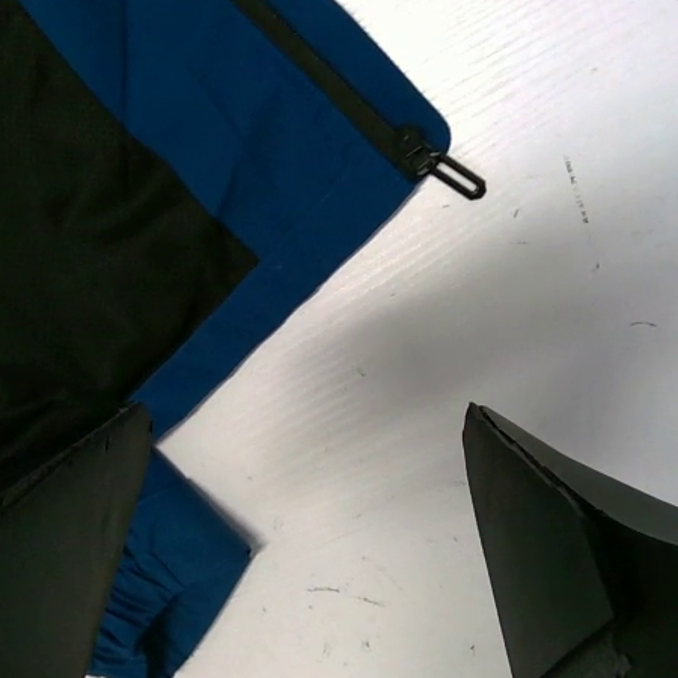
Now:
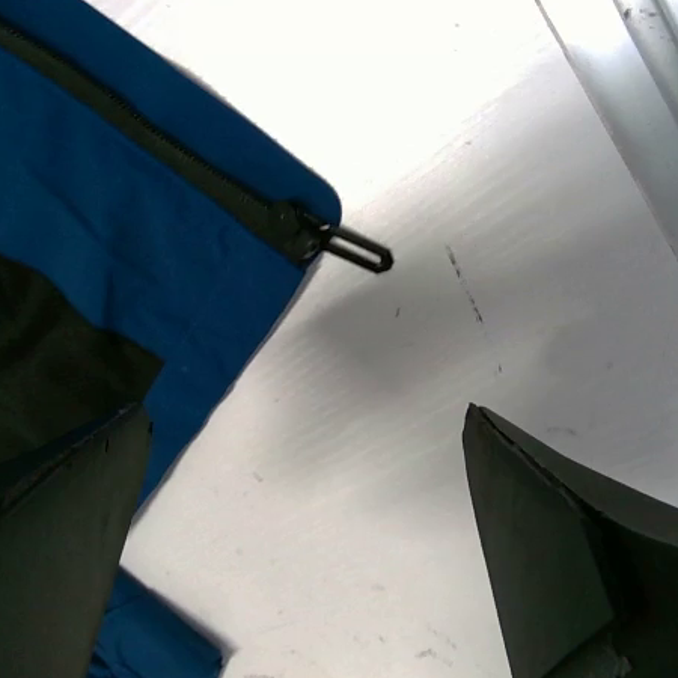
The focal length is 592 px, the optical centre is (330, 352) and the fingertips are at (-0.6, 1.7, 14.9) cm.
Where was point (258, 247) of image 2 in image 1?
[378, 162]
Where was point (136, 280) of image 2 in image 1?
[255, 180]
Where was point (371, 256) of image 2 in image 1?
[468, 184]
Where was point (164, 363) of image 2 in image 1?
[260, 261]
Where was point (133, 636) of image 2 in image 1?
[165, 522]
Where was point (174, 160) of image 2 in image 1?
[321, 76]
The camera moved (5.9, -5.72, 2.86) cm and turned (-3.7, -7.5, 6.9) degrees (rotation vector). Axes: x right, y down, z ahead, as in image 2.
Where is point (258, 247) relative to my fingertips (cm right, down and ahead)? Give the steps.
In image 1: (378, 162)
Lens distortion: small
Corrected for the turn = (378, 162) rotated by (3.7, 7.5, -6.9) degrees = (432, 106)
Disparity in x = 432 - 258 = 174 px
Pixels from centre = 432 - 330 = 102 px
Depth = (focal length * move right - pixels from centre * move ahead) / disparity = (592 * 5.9 - 102 * 2.86) / 174 = (3492.8 - 291.72) / 174 = 3201.08 / 174 = 18.4 cm
Right of the camera = (x - centre x) * depth / focal length = (258 - 330) * 18.4 / 592 = -2.2 cm
Down from the camera = (y - centre y) * depth / focal length = (247 - 352) * 18.4 / 592 = -3.3 cm
From the fingertips = (right, down, depth) - fingertips = (-2.2, -3.3, 18.4) - (-0.6, 1.7, 14.9) = (-1.6, -5.0, 3.5) cm
Would the fingertips close on that exact spot? no
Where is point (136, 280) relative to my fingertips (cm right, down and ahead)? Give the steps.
In image 1: (255, 180)
Lens distortion: small
Corrected for the turn = (255, 180) rotated by (3.7, 7.5, -6.9) degrees = (309, 146)
Disparity in x = 309 - 136 = 173 px
Pixels from centre = 309 - 330 = -21 px
Depth = (focal length * move right - pixels from centre * move ahead) / disparity = (592 * 5.9 - (-21) * 2.86) / 173 = (3492.8 - (-60.06)) / 173 = 3552.86 / 173 = 20.5 cm
Right of the camera = (x - centre x) * depth / focal length = (136 - 330) * 20.5 / 592 = -6.7 cm
Down from the camera = (y - centre y) * depth / focal length = (280 - 352) * 20.5 / 592 = -2.5 cm
From the fingertips = (right, down, depth) - fingertips = (-6.7, -2.5, 20.5) - (-0.6, 1.7, 14.9) = (-6.1, -4.2, 5.6) cm
Would the fingertips close on that exact spot? no
